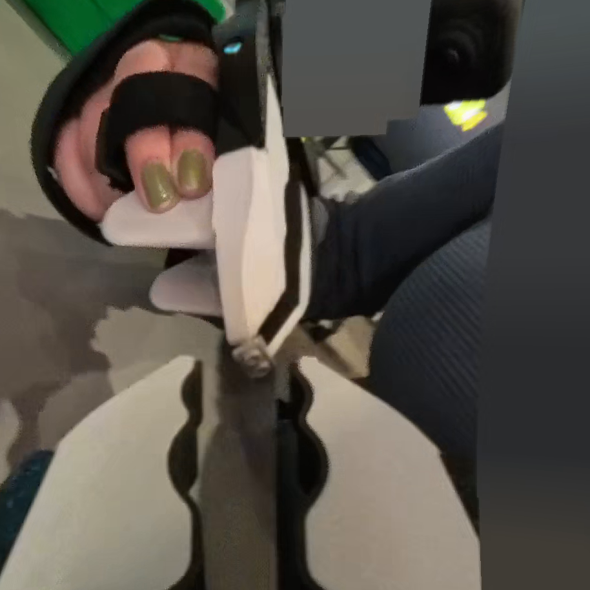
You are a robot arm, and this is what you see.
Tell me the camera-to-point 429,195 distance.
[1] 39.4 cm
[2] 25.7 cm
[1] 39.4 cm
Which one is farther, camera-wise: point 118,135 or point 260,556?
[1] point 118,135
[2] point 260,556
[2] point 260,556
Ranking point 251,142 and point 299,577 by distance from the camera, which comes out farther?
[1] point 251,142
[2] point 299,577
[1] point 251,142
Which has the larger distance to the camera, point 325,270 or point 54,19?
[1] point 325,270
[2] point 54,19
[2] point 54,19
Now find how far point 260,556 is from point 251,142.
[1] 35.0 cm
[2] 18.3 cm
[2] 18.3 cm
